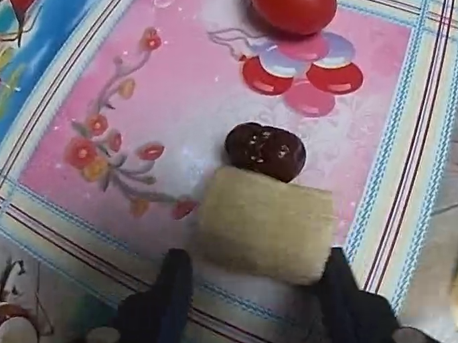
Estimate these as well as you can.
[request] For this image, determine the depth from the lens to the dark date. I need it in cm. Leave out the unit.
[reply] 12.6
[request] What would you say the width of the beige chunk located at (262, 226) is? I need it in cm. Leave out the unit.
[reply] 3.9
